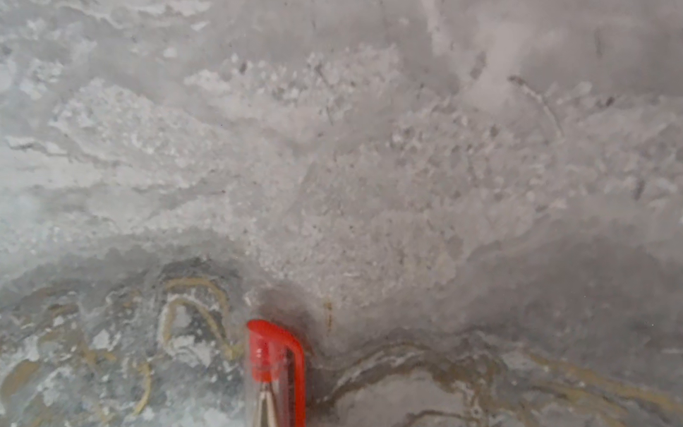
The distance between the lens and the surface at (480,118) is 10.3 cm.
The distance between the lens and the surface at (69,25) is 11.1 cm.
The distance between the lens and the surface at (240,252) is 10.9 cm.
The distance between the lens and the surface at (216,156) is 10.9 cm.
The distance between the lens and the surface at (78,385) is 11.4 cm.
The distance between the lens and the surface at (227,399) is 11.0 cm.
The direct distance between the surface at (216,156) and the surface at (480,118) works out to 5.9 cm.
